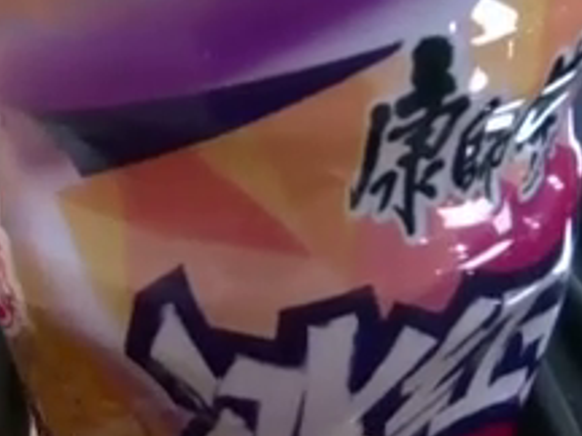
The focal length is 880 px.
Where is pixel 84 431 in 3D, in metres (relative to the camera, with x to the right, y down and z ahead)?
(-0.019, 0.020, 0.079)

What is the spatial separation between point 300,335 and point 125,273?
1.5cm

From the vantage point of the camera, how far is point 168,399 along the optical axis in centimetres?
7.3

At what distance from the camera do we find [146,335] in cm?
7.0

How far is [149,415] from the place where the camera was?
7.5cm

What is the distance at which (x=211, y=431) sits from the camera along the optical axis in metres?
0.07

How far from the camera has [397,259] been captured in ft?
0.22

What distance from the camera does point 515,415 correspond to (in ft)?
0.28

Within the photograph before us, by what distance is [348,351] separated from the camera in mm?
71

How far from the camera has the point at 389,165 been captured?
0.07 meters

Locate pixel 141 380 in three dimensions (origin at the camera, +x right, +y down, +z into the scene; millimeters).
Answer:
(-13, 14, 73)

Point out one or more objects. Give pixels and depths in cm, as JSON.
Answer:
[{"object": "bottle", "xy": [300, 203], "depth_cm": 6.5}]
